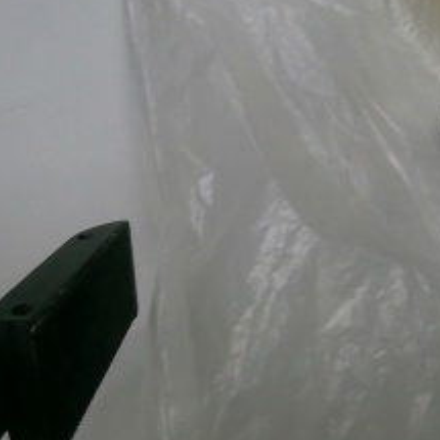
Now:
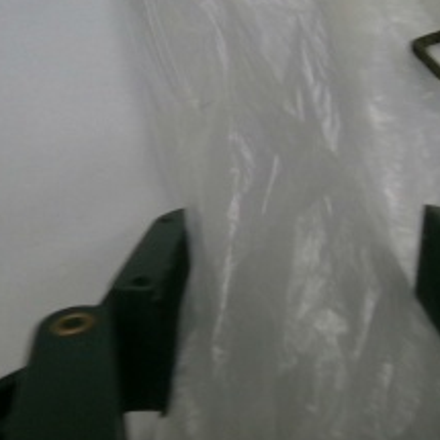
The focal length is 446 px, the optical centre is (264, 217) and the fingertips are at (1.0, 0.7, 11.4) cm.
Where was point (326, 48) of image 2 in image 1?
[352, 131]
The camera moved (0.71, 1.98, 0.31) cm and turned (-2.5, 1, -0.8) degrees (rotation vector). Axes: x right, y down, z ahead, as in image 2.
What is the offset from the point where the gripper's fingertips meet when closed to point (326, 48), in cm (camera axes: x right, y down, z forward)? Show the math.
Match in image 1: (352, 131)
Lens distortion: small
Without the rotation = (352, 131) rotated by (2.5, -1, 0.8) degrees = (346, 112)
Disparity in y = 112 - 48 = 64 px
Pixels from centre = 112 - 217 = -105 px
Depth = (focal length × move down - pixels from centre × move ahead) / disparity = (446 × 1.98 - (-105) × 0.31) / 64 = (883.08 - (-32.55)) / 64 = 915.63 / 64 = 14.3 cm
Right of the camera = (x - centre x) × depth / focal length = (326 - 264) × 14.3 / 446 = 2.0 cm
Down from the camera = (y - centre y) × depth / focal length = (48 - 217) × 14.3 / 446 = -5.4 cm
From the fingertips = (right, down, depth) - fingertips = (2.0, -5.4, 14.3) - (1.0, 0.7, 11.4) = (1.0, -6.1, 2.9) cm
Between the fingers? no
